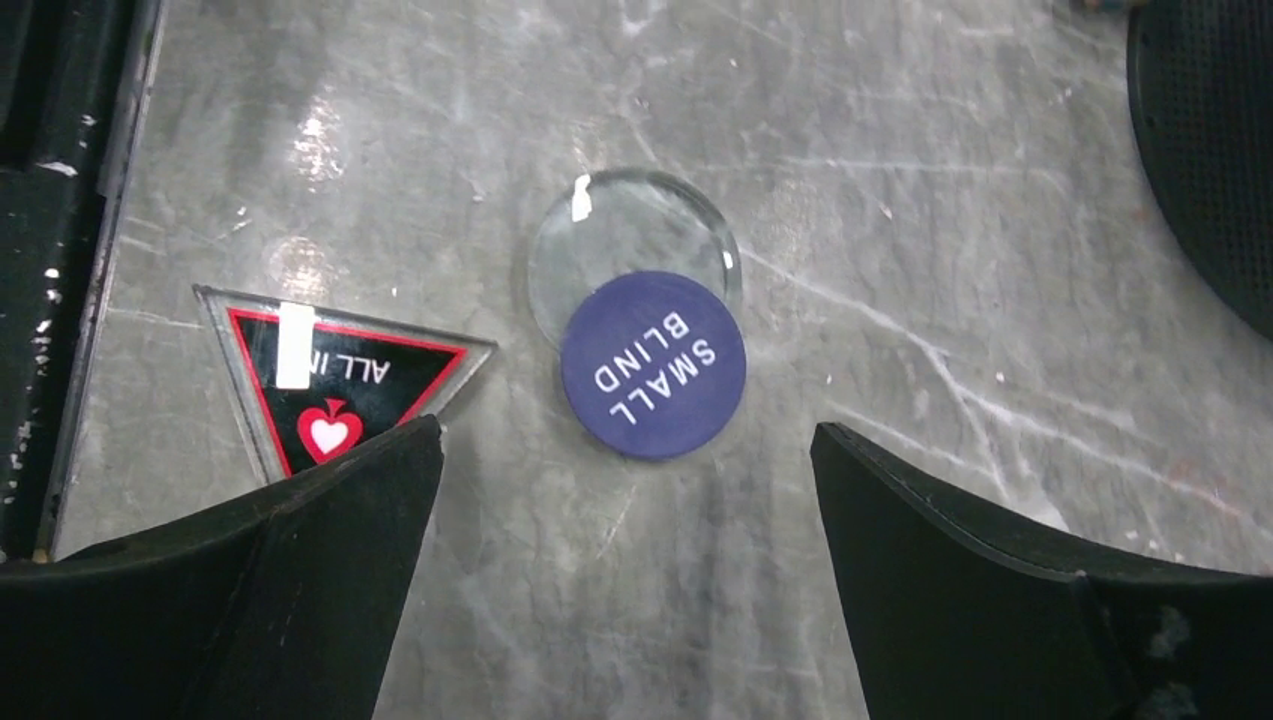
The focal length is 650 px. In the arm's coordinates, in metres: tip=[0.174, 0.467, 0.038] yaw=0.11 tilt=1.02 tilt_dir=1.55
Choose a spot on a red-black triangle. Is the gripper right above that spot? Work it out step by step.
Red-black triangle: pixel (377, 374)
Spot straight below the gripper: (615, 439)
Offset right in the picture ≈ -0.058 m
Offset up in the picture ≈ 0.015 m
Picture right, in the arm's axes = (cos(yaw), sin(yaw)) = (cos(0.11), sin(0.11)) = (0.994, 0.110)
Picture up, in the arm's axes = (-sin(yaw), cos(yaw)) = (-0.110, 0.994)
Move = offset right · picture right + offset up · picture up = -0.058 · (0.994, 0.110) + 0.015 · (-0.110, 0.994) = (-0.059, 0.009) m
Target = tip + move = (0.174, 0.467) + (-0.059, 0.009) = (0.115, 0.476) m
Length of the move = √((-0.059)² + 0.009²) = 0.060 m
Lined up (within 0.02 m)? 0.060 ≥ 0.02, so no
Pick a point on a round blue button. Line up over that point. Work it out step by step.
Round blue button: pixel (652, 344)
Spot straight below the gripper: (615, 439)
Offset right in the picture ≈ 0.009 m
Offset up in the picture ≈ 0.024 m
Picture right, in the arm's axes = (cos(yaw), sin(yaw)) = (cos(0.11), sin(0.11)) = (0.994, 0.110)
Picture up, in the arm's axes = (-sin(yaw), cos(yaw)) = (-0.110, 0.994)
Move = offset right · picture right + offset up · picture up = 0.009 · (0.994, 0.110) + 0.024 · (-0.110, 0.994) = (0.006, 0.025) m
Target = tip + move = (0.174, 0.467) + (0.006, 0.025) = (0.180, 0.492) m
Length of the move = √(0.006² + 0.025²) = 0.026 m
Lined up before moving (within 0.02 m)? 0.026 ≥ 0.02, so no
